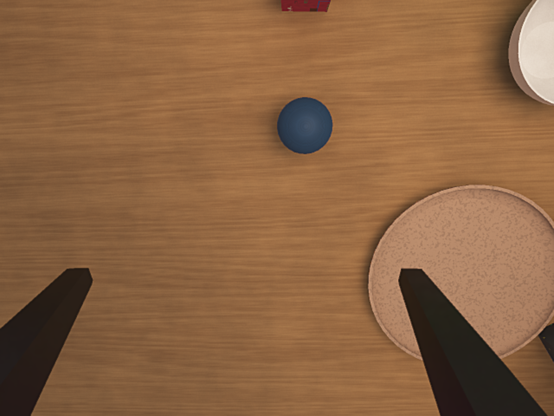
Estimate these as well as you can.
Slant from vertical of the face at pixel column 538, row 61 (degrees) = 90
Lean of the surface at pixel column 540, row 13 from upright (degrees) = 50
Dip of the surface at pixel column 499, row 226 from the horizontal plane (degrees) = 0
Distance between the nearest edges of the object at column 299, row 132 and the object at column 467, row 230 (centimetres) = 8.7
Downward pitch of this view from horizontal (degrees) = 77
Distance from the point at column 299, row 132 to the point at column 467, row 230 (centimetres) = 17.2
